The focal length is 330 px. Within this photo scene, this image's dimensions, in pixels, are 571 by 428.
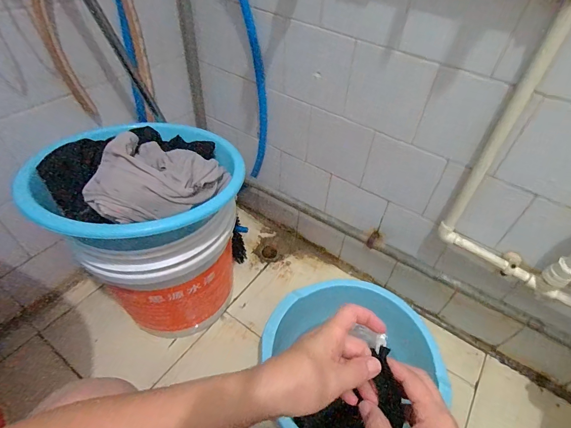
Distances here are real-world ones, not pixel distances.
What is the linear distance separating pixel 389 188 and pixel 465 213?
0.533 feet

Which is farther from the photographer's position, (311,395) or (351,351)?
(351,351)

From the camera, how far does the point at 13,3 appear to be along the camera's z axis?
1.768 feet

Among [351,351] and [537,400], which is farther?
[537,400]

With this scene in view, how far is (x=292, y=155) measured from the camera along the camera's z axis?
0.819 metres

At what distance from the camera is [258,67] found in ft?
2.353

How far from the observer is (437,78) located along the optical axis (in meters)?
0.518

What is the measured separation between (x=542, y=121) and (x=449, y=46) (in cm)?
18.0

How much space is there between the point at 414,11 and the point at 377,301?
0.564m

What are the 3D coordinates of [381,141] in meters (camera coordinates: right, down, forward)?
(0.196, -0.147, 0.646)

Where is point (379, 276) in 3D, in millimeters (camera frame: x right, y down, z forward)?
(270, 176, 912)

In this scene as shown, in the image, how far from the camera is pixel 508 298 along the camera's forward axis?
67.9cm

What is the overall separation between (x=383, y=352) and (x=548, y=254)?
18.34 inches

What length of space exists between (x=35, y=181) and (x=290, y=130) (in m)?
0.492

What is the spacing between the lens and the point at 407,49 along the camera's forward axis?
52.3 cm

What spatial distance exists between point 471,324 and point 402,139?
527mm

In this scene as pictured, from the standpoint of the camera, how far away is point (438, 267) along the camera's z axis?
744 mm

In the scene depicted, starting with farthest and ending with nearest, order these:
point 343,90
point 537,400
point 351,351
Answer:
point 537,400
point 343,90
point 351,351

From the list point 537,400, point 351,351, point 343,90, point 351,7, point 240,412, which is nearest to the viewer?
point 240,412

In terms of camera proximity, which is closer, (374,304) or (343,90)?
(343,90)

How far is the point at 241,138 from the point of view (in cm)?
88.8

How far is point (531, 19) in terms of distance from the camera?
0.410 metres

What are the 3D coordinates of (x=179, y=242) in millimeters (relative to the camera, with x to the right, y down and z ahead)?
(-174, 48, 550)
